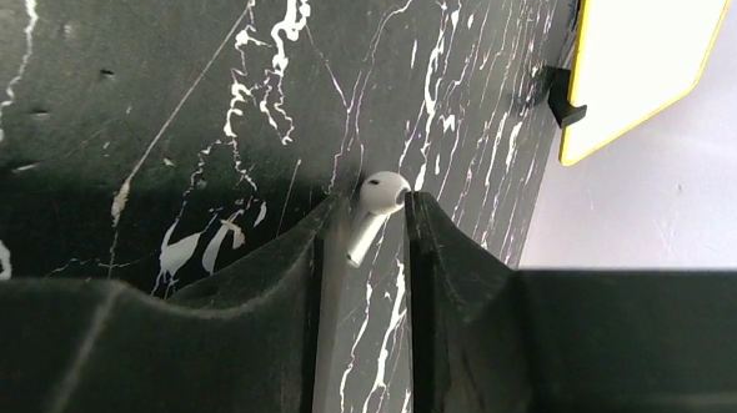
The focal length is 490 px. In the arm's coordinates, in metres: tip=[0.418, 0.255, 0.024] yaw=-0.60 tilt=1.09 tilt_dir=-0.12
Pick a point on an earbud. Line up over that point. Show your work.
Earbud: at (377, 195)
Going straight down, the gripper lands at: (342, 189)
Error right in the picture ≈ 0.012 m
Error up in the picture ≈ -0.007 m
Picture right, in the arm's axes = (cos(yaw), sin(yaw)) = (cos(-0.60), sin(-0.60)) = (0.825, -0.565)
Picture up, in the arm's axes = (-sin(yaw), cos(yaw)) = (0.565, 0.825)
Move = error right × picture right + error up × picture up = 0.012 × (0.825, -0.565) + (-0.007) × (0.565, 0.825) = (0.006, -0.013) m
New position = tip + move = (0.418, 0.255) + (0.006, -0.013) = (0.424, 0.242) m
Distance to move = √(0.006² + (-0.013)²) = 0.014 m
Lined up before the move (within 0.02 m)? 0.014 < 0.02, so yes
